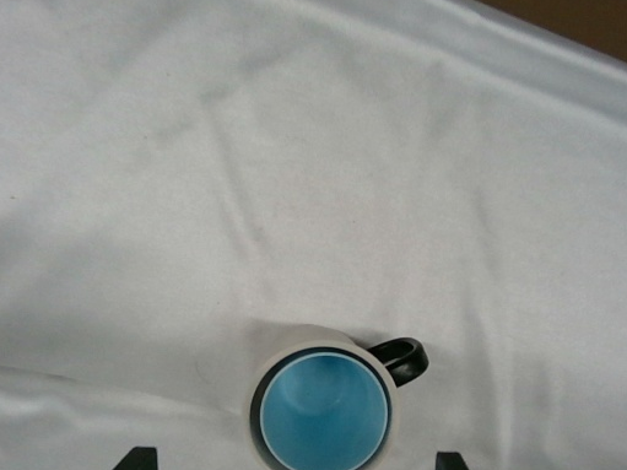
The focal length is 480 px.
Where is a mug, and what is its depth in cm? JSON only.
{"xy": [322, 408], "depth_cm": 35.8}
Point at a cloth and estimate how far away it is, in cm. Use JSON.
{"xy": [178, 178], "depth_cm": 34.5}
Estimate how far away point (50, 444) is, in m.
0.35
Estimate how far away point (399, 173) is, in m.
0.36
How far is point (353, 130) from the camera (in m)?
0.35
